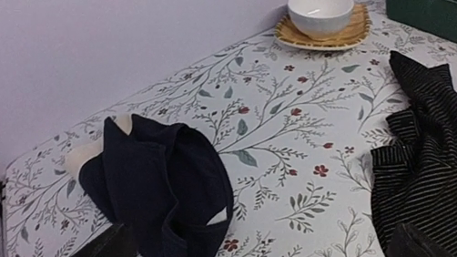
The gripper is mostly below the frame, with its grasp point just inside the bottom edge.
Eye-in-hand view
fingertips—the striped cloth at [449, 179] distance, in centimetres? 27.3 centimetres
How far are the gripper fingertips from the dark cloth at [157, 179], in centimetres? 26.7 centimetres
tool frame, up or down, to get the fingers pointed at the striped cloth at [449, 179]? down
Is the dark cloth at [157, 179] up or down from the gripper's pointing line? down
